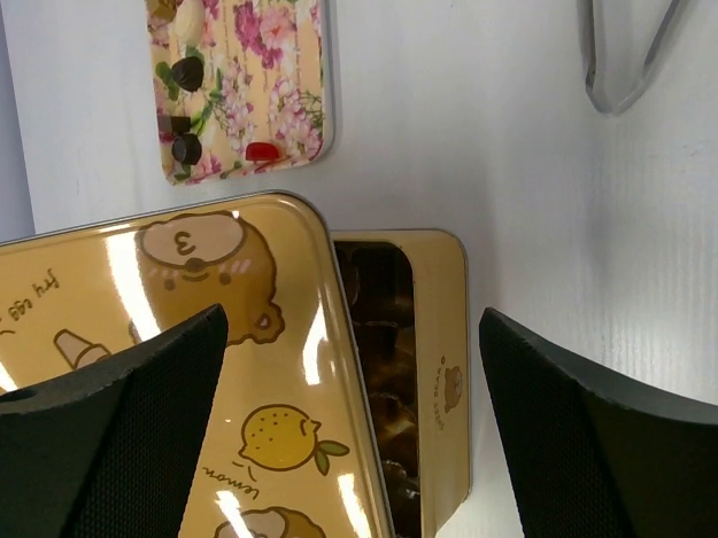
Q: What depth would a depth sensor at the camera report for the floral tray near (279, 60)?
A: 33 centimeters
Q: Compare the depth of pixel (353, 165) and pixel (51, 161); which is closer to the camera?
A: Pixel (353, 165)
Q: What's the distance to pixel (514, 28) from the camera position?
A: 23 centimeters
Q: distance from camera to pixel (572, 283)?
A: 23 centimeters
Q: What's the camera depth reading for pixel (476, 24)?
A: 24 centimeters
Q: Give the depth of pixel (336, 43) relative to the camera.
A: 30 centimeters
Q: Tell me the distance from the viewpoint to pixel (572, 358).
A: 10 centimeters
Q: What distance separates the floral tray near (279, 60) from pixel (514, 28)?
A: 17 centimeters
